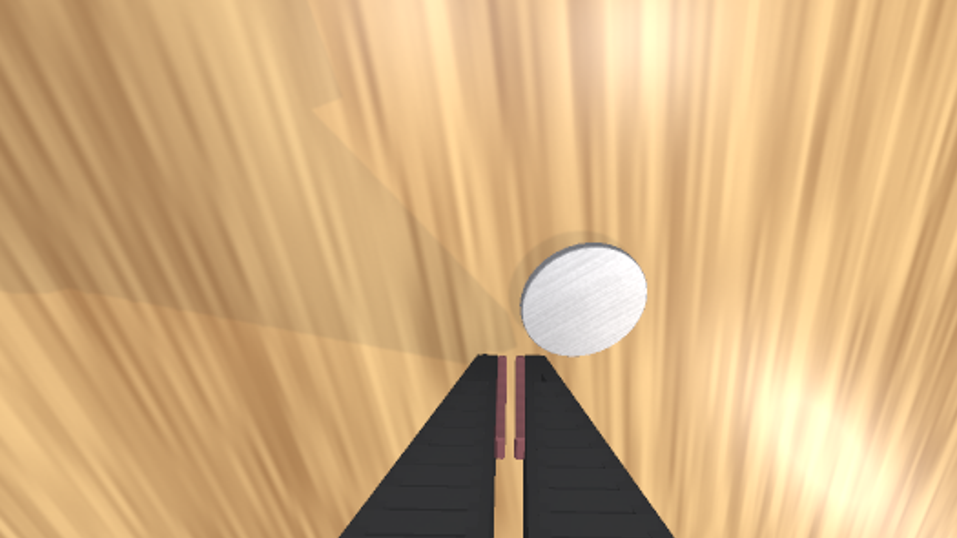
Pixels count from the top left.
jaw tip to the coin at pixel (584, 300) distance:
1.9 cm.
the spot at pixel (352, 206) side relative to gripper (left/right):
Left.
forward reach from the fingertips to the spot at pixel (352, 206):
0.5 cm.
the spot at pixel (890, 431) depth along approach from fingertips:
1.5 cm.
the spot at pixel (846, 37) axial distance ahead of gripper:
2.6 cm.
